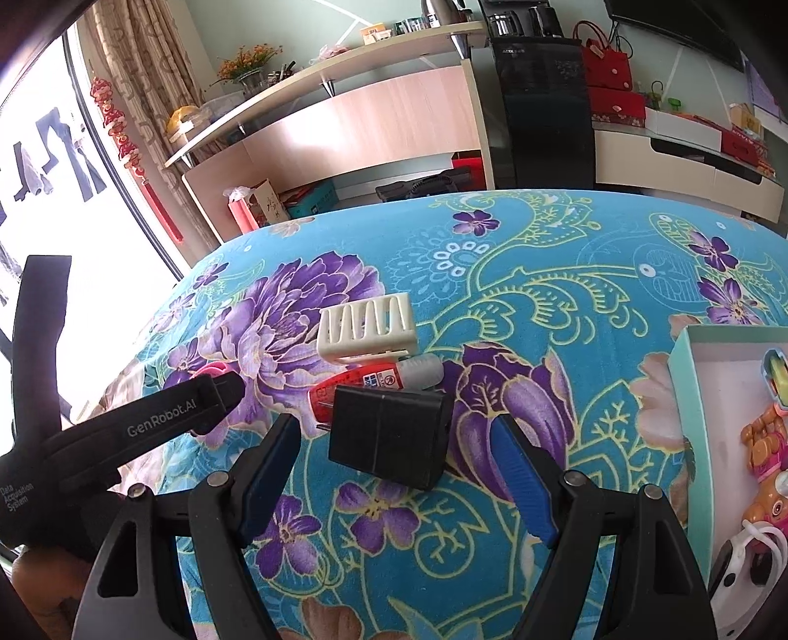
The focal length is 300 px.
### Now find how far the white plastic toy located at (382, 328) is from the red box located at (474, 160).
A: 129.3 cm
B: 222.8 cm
A

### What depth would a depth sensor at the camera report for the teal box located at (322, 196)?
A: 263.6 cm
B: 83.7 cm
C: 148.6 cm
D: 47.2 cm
C

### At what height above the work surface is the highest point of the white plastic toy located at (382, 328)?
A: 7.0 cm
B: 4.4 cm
B

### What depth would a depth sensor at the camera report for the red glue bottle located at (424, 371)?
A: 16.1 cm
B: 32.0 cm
A

